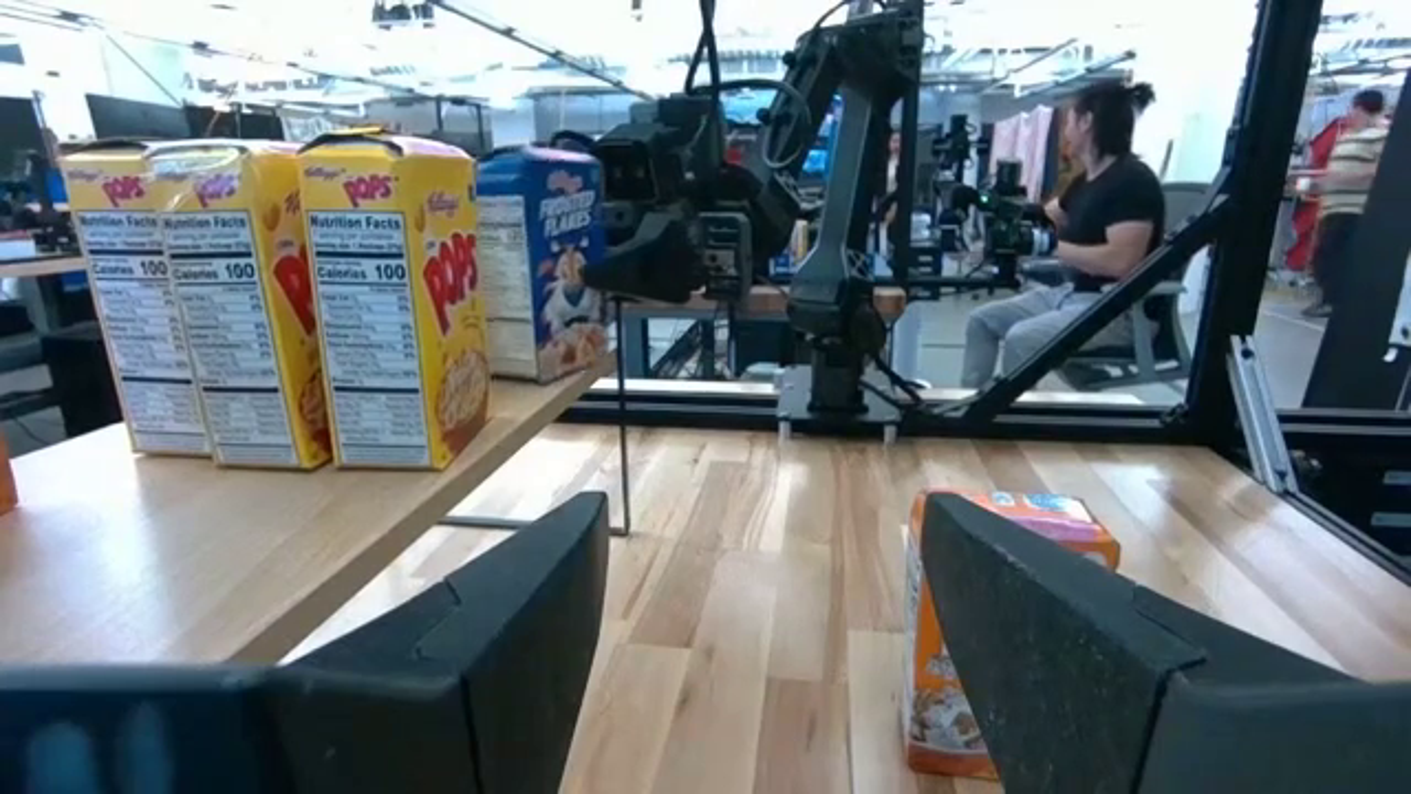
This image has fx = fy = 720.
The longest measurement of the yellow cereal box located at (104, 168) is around twelve centimetres.
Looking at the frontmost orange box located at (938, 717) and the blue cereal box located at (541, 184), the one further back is the blue cereal box.
